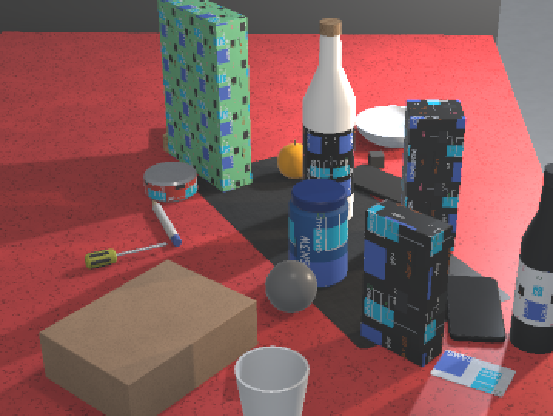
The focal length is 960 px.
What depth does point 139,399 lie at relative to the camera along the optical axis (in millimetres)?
1022

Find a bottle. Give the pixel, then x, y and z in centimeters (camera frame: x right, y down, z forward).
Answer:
(544,268), at (30.4, 6.9, 109.3)

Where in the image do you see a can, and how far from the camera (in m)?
[170,182], 1.487 m

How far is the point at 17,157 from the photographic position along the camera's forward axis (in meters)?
1.660

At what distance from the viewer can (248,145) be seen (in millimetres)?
1523

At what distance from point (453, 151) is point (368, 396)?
1.242 ft

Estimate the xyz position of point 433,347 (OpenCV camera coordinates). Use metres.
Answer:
(0.185, 0.164, 1.130)

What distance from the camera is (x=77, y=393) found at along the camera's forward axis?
108.0cm

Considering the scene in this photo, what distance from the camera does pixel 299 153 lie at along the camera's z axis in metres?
1.540

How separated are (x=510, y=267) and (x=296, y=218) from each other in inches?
12.39

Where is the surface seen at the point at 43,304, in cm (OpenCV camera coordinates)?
(-30.8, 12.7, 125.4)

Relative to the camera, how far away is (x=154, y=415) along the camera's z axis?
1.051 meters

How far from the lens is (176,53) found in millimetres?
1532

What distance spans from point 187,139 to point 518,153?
0.565 m

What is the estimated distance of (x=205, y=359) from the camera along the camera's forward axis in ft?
3.591

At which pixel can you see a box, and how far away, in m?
[433,159], 1.294 m
